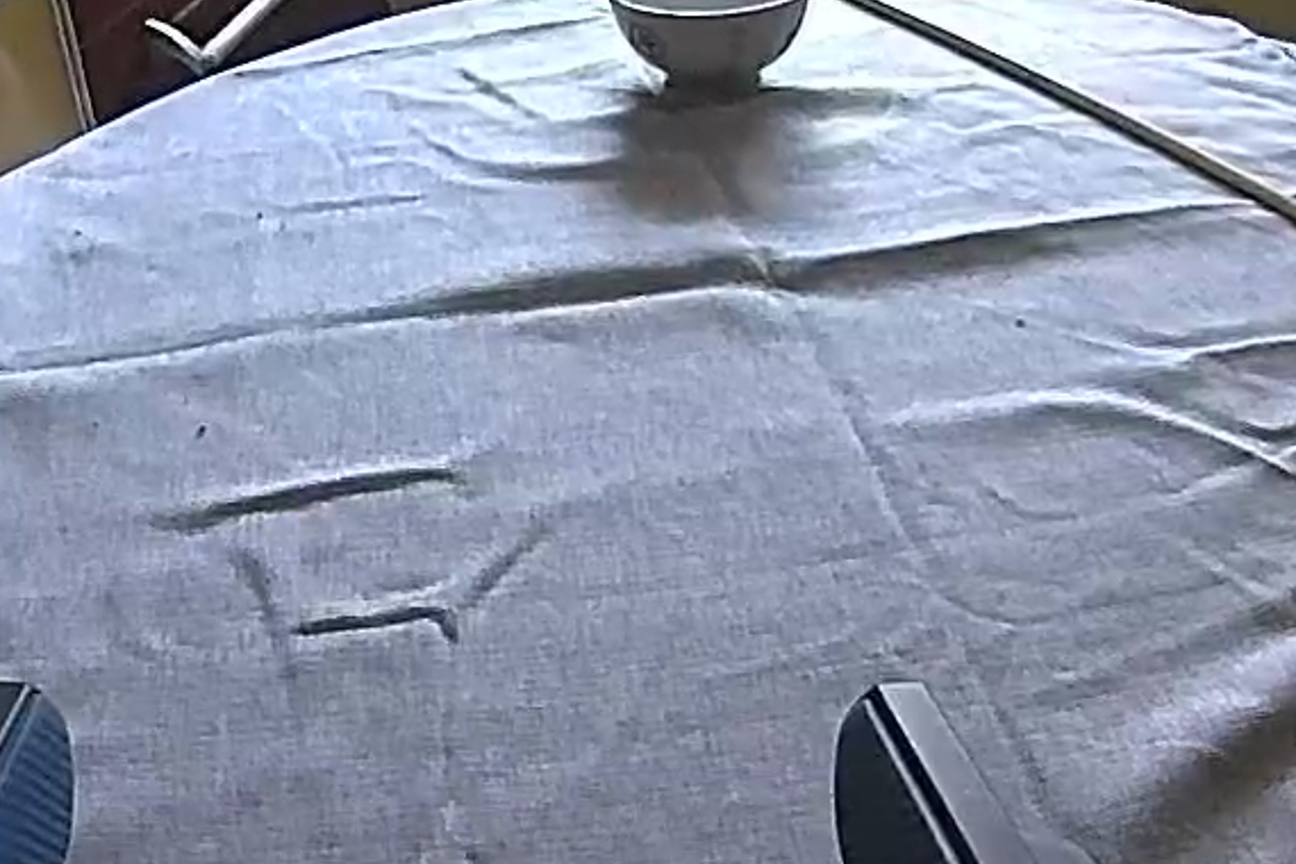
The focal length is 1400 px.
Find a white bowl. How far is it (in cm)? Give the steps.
Pixel: (710, 14)
Opposite edges: (617, 23), (803, 23)
Apparent size = 803 − 617 = 186 px
Real size ≈ 9.8 cm
Depth = focal length × real size ÷ apparent size = 1400 × 9.8 ÷ 186 = 73.8 cm
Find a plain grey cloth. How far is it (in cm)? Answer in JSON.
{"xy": [676, 605], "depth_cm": 41.9}
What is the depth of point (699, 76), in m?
0.729
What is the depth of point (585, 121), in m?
0.723
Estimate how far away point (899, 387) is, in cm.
49.6
